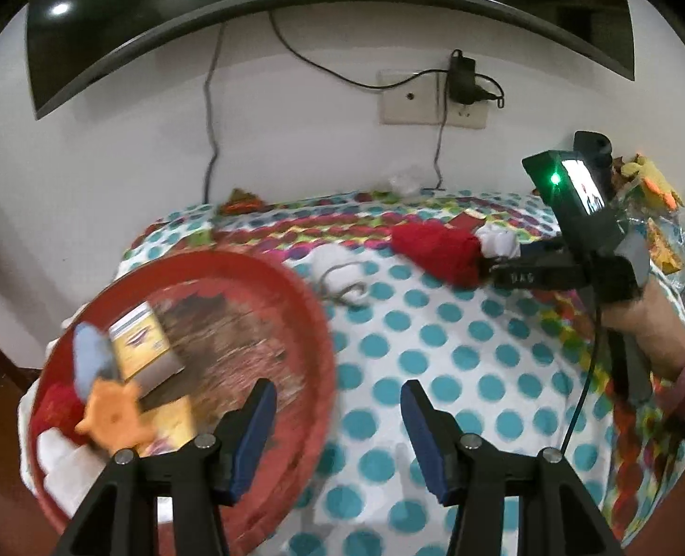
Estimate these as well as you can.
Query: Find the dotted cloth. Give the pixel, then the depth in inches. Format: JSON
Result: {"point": [459, 349], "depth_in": 7.9}
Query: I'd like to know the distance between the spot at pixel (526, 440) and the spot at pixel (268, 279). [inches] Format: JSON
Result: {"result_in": 9.3}
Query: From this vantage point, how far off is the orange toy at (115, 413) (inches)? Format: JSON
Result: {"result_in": 4.5}
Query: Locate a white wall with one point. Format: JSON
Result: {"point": [295, 138]}
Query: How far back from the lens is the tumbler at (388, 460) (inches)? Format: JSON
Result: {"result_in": null}
